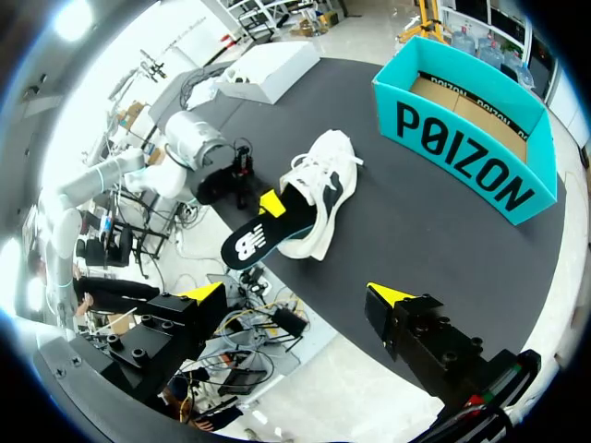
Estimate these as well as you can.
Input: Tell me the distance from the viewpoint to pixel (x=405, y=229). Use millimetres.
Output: Somewhere near 335 mm.
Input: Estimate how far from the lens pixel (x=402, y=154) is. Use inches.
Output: It's about 14.7 in away.
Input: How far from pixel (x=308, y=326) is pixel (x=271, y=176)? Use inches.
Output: Around 34.3 in, point to point.
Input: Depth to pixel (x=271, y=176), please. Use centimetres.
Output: It's about 50.1 cm away.
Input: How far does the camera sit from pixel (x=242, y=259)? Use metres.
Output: The camera is 0.261 m from pixel (x=242, y=259).
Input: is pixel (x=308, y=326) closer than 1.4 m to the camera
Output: Yes.
